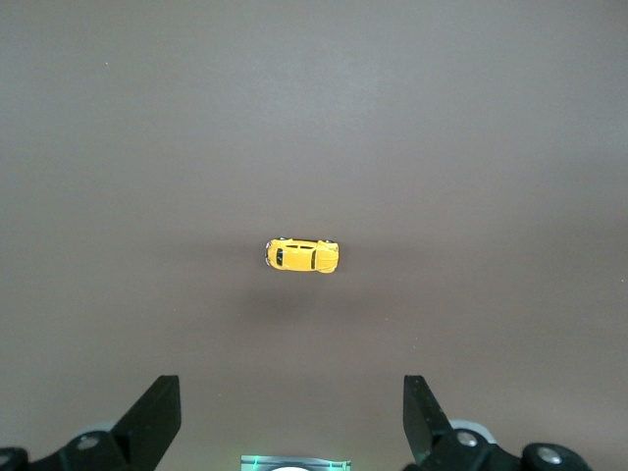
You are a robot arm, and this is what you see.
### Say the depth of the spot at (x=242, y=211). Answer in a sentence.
The spot at (x=242, y=211) has a depth from the camera of 57.4 cm.

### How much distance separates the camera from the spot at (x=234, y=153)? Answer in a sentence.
Relative to the camera, the spot at (x=234, y=153) sits at a depth of 55.5 cm.

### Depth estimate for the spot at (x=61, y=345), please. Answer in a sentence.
The estimated depth of the spot at (x=61, y=345) from the camera is 61.9 cm.

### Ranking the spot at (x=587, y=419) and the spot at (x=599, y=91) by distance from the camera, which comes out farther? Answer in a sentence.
Given the spot at (x=587, y=419) and the spot at (x=599, y=91), the farther one from the lens is the spot at (x=587, y=419).

